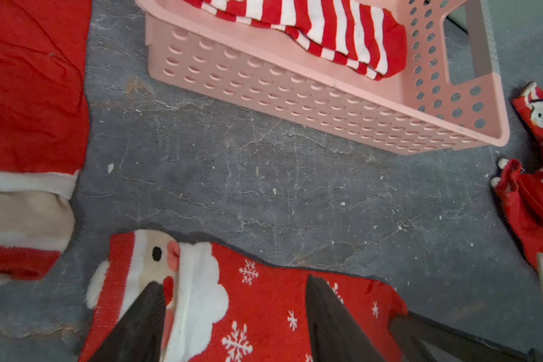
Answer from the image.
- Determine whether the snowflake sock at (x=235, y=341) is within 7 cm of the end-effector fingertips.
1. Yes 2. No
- 2.
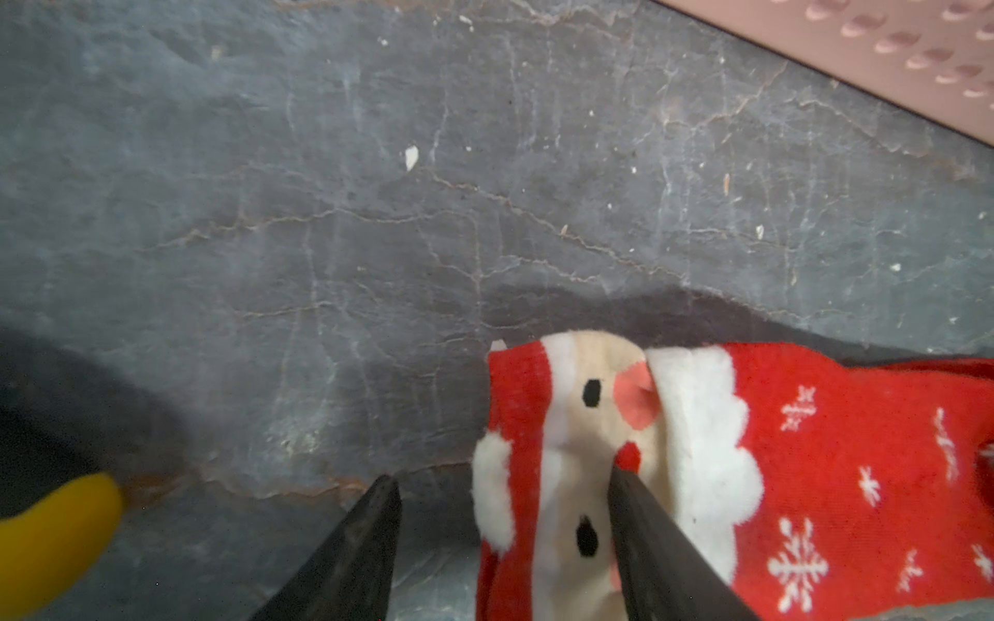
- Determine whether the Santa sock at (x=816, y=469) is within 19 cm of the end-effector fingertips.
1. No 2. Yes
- 2.
